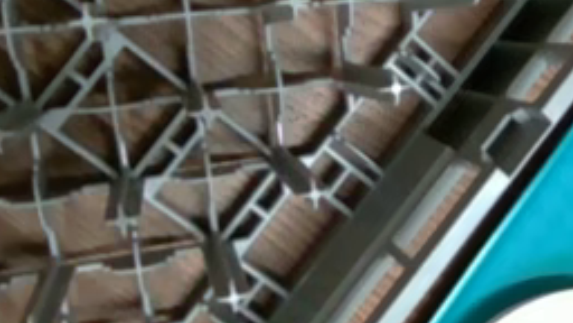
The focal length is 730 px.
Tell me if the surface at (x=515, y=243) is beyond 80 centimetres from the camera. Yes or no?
No
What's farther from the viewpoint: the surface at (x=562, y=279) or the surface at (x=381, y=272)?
The surface at (x=562, y=279)
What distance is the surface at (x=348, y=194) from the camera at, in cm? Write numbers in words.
Thirty-seven centimetres
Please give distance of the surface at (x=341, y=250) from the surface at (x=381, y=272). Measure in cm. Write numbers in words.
Four centimetres
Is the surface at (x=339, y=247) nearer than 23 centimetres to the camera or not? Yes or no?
No
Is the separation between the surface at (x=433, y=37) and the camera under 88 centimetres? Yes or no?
Yes
